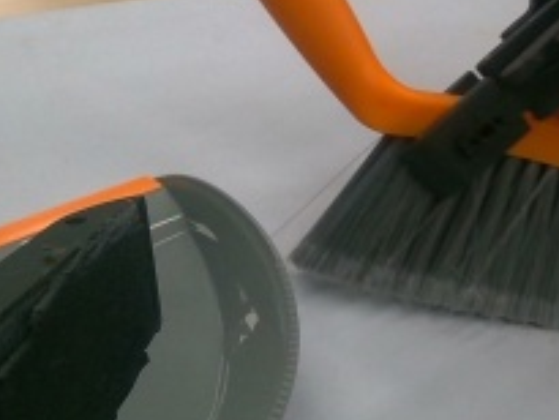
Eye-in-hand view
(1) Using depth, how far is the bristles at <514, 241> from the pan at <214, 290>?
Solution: 4.4in
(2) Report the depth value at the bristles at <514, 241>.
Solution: 8.2in
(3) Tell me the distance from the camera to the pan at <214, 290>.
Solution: 8.9in
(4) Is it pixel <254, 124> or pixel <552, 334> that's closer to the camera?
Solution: pixel <552, 334>
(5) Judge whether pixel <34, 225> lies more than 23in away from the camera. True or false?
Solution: false
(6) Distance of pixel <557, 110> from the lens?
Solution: 7.6in
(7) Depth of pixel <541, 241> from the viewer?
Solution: 8.1in
